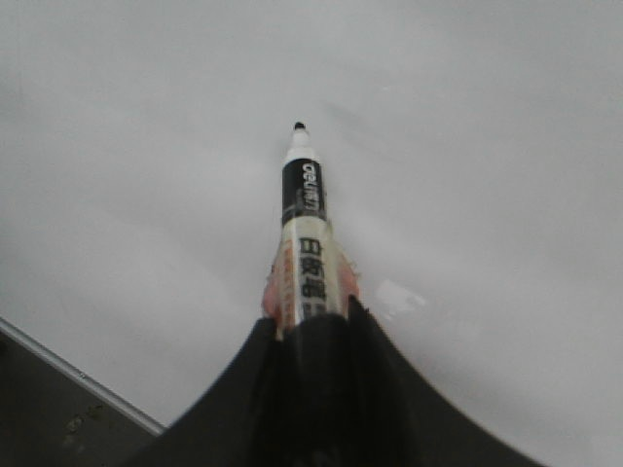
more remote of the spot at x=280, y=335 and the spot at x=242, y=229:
the spot at x=242, y=229
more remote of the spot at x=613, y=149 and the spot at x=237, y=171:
the spot at x=237, y=171
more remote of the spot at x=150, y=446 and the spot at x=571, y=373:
the spot at x=571, y=373
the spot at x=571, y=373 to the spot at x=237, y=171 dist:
192 mm
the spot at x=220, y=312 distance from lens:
320 mm
